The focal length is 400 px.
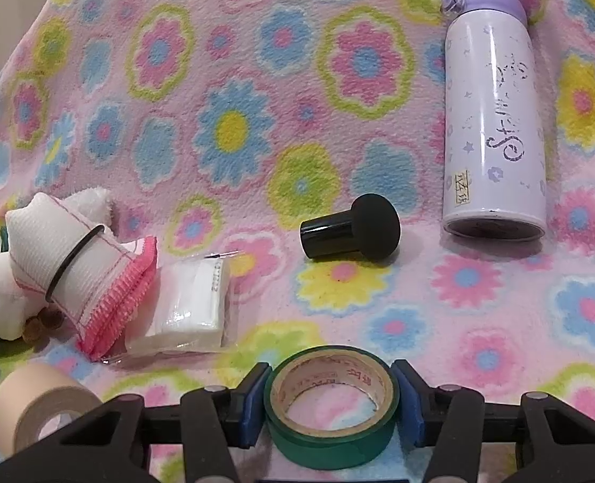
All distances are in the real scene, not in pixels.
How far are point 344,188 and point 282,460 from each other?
0.186m

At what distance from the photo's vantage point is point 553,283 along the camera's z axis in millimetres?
172

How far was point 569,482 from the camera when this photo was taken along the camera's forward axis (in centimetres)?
4.4

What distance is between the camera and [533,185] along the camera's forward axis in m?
0.187

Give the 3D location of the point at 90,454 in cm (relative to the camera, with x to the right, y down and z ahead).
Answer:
(-3.8, 3.7, 5.8)

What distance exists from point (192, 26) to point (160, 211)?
5.88 inches

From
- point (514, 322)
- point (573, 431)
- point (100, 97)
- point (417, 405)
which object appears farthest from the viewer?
point (100, 97)

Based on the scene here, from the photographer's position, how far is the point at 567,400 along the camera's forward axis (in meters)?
0.115

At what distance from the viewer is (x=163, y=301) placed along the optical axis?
0.605 ft

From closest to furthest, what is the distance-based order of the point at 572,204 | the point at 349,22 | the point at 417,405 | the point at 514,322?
the point at 417,405, the point at 514,322, the point at 572,204, the point at 349,22

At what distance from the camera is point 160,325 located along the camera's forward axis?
17.4cm

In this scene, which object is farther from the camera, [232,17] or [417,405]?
[232,17]

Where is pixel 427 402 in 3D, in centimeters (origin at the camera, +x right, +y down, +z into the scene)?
(3.3, 4.2, 9.3)

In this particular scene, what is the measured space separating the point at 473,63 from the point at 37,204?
0.251m

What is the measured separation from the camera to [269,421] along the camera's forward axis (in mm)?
113

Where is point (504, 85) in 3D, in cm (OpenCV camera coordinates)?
(11.8, -9.5, 19.9)

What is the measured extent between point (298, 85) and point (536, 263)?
0.629 feet

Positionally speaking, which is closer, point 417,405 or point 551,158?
point 417,405

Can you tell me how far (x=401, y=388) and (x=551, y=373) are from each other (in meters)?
0.071

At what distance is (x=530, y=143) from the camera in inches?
7.52

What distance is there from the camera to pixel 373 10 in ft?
0.810

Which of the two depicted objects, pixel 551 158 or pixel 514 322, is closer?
pixel 514 322

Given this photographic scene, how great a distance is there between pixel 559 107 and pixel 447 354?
0.182 meters
